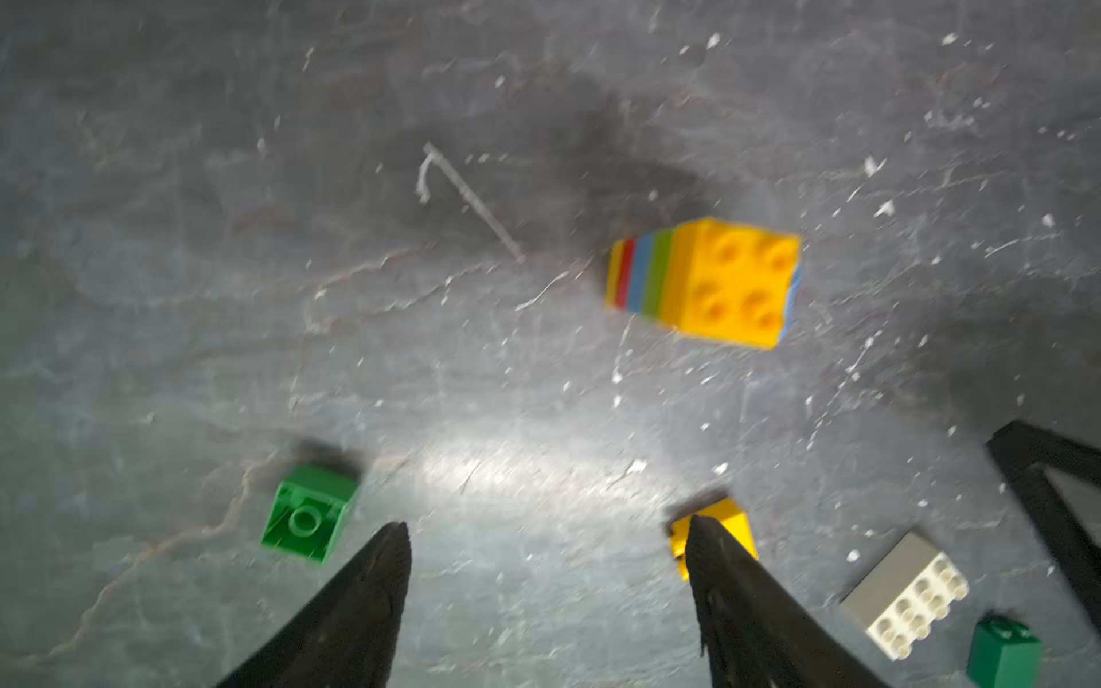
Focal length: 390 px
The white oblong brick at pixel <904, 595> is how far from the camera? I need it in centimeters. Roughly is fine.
around 23 cm

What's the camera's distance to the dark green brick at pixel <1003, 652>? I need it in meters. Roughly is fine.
around 0.25 m

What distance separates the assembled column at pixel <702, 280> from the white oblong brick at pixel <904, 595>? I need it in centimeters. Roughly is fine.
around 26 cm

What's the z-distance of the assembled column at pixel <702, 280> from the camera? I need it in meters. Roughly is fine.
around 0.11 m

